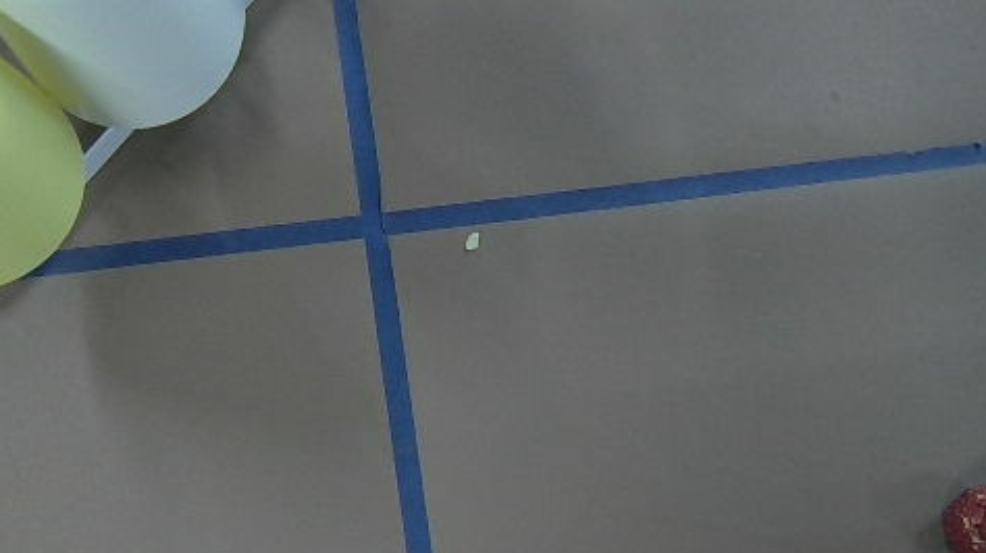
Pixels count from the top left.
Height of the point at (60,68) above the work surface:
11.3 cm.
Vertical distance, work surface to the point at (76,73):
11.1 cm.
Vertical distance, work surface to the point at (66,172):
8.9 cm.
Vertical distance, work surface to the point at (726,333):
0.0 cm.
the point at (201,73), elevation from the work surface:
9.1 cm.
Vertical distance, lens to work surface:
39.0 cm.
